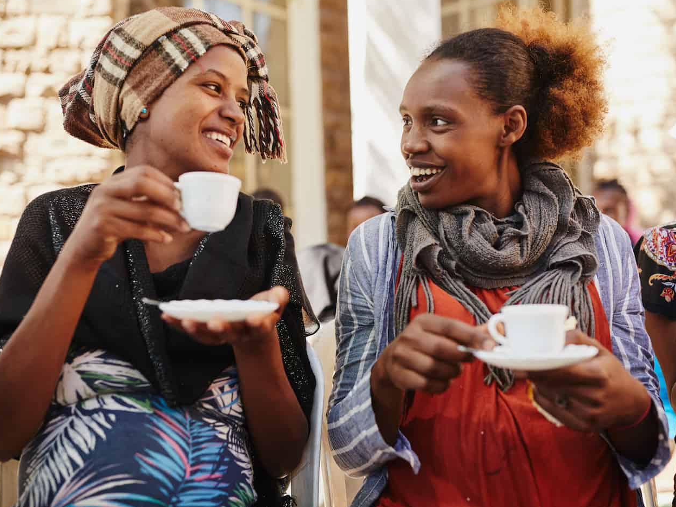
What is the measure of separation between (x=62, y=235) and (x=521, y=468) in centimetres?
122

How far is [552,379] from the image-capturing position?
5.72 ft

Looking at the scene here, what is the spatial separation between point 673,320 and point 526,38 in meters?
0.94

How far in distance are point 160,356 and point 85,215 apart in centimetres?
40

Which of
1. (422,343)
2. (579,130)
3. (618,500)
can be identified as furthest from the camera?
(579,130)

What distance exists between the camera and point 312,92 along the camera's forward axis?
9335mm

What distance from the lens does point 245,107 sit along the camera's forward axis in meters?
2.52

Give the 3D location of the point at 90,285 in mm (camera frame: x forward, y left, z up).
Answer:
(1923, 528, -69)

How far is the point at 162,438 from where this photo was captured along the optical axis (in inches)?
79.8

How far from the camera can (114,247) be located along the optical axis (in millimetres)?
1859

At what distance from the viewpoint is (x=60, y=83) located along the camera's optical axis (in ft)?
19.2

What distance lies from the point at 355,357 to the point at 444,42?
902 millimetres

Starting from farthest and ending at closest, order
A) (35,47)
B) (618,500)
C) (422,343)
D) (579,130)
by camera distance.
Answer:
(35,47), (579,130), (618,500), (422,343)

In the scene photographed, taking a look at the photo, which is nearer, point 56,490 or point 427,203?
point 56,490

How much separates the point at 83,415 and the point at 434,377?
0.82m

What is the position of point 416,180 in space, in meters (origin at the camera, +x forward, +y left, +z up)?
(2.33, -0.20, 0.19)

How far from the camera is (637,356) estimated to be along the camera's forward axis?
7.28 ft

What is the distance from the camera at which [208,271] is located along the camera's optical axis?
2.18m

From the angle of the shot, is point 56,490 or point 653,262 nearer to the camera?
point 56,490

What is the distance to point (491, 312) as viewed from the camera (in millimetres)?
2178

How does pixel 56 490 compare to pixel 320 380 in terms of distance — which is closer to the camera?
pixel 56 490

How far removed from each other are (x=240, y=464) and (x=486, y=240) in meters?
0.80

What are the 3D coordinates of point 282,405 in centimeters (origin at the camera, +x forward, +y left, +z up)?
(214, 13, -36)
